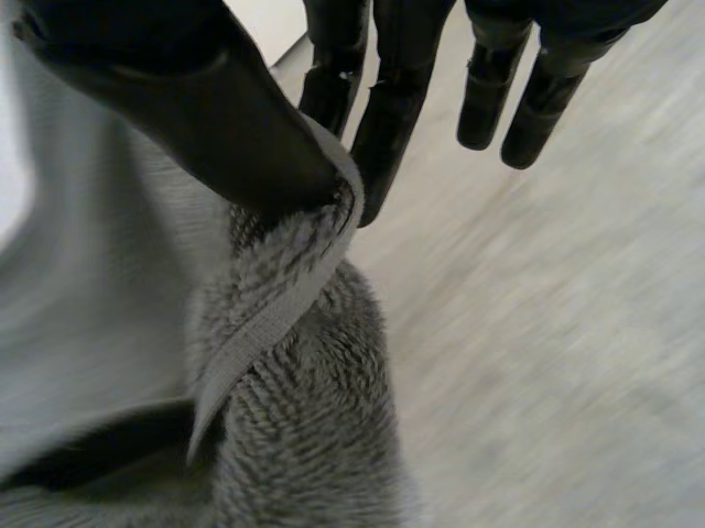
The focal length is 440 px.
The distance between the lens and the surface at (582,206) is 611 mm.
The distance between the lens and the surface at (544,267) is 593 mm.
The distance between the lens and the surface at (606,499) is 472 mm.
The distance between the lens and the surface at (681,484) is 458 mm.
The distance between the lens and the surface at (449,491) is 521 mm.
